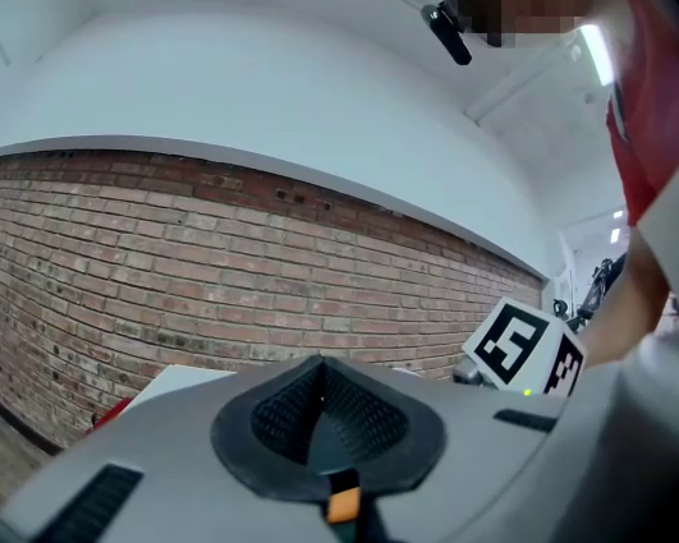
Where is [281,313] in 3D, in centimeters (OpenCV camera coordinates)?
(-19.9, 14.9, 64.9)

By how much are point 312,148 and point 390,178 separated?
0.354m

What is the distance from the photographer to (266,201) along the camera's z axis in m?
0.670

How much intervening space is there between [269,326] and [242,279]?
187mm

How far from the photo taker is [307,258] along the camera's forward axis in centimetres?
71.3

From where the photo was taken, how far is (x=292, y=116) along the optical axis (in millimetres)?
615

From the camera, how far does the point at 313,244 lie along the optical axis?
0.731m

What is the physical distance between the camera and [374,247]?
2.786 feet

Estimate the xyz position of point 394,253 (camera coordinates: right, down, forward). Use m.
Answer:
(0.258, -0.083, 0.893)

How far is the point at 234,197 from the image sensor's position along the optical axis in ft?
2.035

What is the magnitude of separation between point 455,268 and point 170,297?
4.549 ft

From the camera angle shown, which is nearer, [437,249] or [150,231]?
[150,231]

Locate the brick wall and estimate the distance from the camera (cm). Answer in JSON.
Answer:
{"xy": [165, 266], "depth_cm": 49.7}

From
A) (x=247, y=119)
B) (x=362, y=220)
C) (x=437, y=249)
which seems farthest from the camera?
(x=437, y=249)

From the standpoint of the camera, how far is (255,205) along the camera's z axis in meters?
0.650

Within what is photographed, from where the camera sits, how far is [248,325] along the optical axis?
1.954 feet

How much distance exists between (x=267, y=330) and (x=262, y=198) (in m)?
0.486
